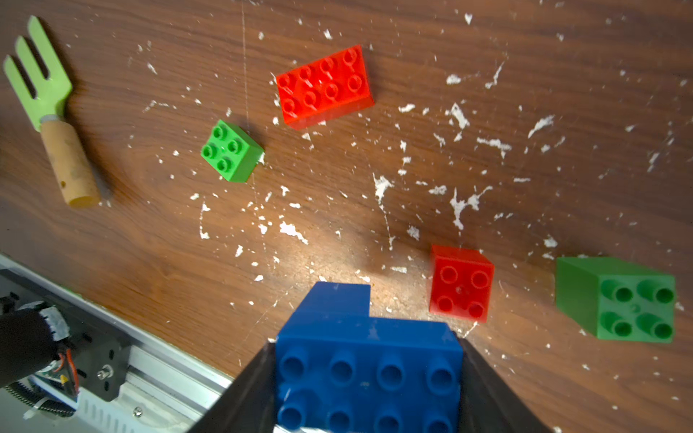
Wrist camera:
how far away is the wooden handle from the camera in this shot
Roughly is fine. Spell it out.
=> Two hundred twenty millimetres.
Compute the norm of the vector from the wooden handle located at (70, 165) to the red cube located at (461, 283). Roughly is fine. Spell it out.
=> Three hundred thirty-nine millimetres.
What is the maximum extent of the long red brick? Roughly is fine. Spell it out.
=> Sixty-two millimetres.
